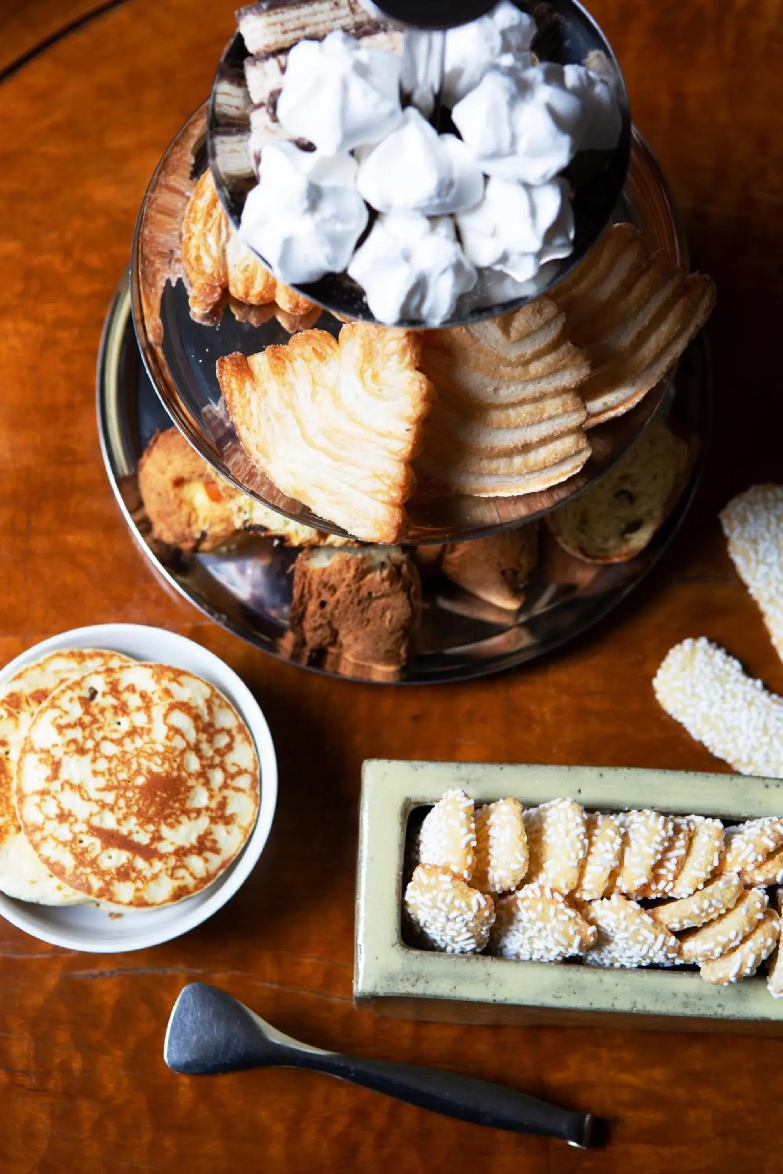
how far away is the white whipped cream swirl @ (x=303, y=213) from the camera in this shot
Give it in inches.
21.7
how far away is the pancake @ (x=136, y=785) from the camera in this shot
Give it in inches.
29.0
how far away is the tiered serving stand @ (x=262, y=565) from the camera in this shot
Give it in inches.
30.6
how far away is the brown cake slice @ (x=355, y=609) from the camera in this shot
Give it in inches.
29.6
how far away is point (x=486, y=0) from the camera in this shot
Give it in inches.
20.8
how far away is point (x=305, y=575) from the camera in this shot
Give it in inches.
29.7
